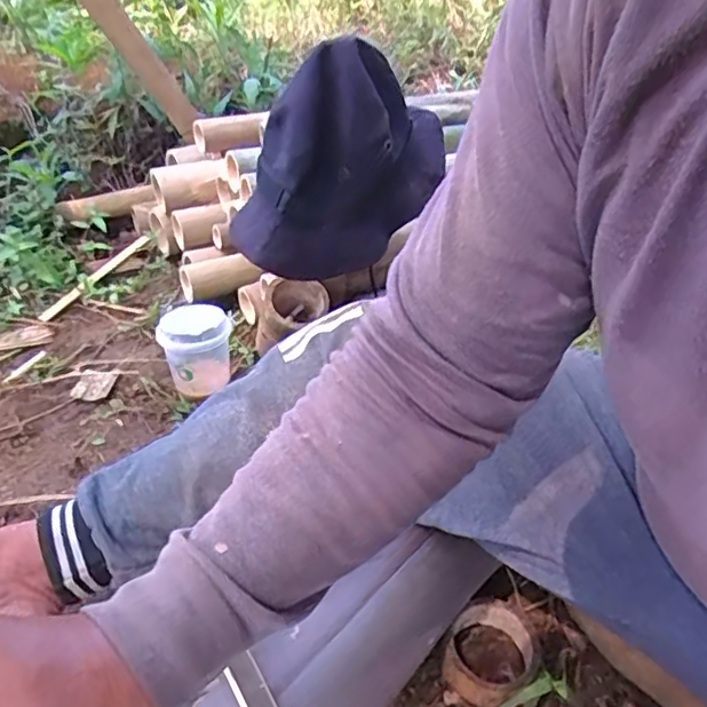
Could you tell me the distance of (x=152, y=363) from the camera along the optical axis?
0.89 meters

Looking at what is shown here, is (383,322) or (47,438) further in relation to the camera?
(47,438)

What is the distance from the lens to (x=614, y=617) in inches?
17.01

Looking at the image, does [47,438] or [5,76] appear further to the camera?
[5,76]

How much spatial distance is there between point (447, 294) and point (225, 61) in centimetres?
119.9

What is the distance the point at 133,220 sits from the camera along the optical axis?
1.15 m

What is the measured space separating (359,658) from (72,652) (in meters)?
0.25

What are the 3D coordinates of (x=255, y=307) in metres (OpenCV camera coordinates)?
(-0.143, -0.068, 0.963)

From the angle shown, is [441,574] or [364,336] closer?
[364,336]

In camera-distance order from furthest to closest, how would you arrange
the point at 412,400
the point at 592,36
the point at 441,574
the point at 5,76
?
the point at 5,76 > the point at 441,574 > the point at 412,400 > the point at 592,36

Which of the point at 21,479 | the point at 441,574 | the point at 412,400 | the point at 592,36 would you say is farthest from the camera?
the point at 21,479

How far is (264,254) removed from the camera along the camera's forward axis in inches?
27.48

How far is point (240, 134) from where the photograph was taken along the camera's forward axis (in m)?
1.09

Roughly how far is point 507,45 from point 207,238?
0.82 metres

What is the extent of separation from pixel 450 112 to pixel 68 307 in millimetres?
682

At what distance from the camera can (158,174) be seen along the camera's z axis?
1.03 meters

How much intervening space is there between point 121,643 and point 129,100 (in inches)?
46.15

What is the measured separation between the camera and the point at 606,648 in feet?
1.86

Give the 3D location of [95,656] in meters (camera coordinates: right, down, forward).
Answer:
(-0.101, 0.118, 0.257)

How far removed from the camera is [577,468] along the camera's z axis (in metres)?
0.46

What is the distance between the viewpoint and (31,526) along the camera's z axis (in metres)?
0.58

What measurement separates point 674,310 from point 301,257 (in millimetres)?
507

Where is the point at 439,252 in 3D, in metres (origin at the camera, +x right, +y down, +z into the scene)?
(0.042, -0.049, 0.316)
